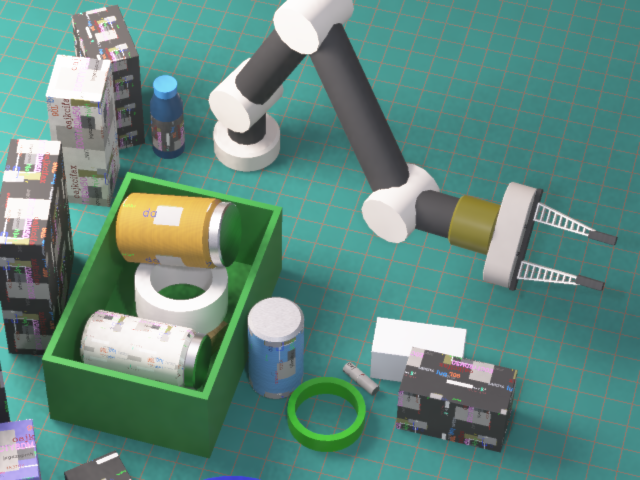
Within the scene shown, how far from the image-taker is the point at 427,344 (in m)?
2.55

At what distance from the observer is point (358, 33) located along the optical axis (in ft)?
9.72

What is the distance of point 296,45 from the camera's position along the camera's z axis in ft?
8.35

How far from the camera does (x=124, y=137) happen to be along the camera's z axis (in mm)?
2803

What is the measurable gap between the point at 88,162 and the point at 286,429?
439 millimetres

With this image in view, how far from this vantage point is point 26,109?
2.86 meters

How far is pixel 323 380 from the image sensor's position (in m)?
2.56

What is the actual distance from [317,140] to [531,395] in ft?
1.60

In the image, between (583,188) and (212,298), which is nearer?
(212,298)

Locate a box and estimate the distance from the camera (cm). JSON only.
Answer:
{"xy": [456, 399], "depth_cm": 247.2}

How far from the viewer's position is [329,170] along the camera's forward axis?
2.80 m

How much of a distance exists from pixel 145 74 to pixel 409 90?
361mm

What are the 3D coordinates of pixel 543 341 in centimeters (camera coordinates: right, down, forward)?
(27.6, 12.5, 262.8)

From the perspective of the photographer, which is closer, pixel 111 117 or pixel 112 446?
pixel 112 446

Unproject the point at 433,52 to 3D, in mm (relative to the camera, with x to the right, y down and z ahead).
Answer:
(157, -259, 2943)

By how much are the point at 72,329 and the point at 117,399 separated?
0.11 m

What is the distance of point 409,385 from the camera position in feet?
8.15

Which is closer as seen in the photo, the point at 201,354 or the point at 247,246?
the point at 201,354
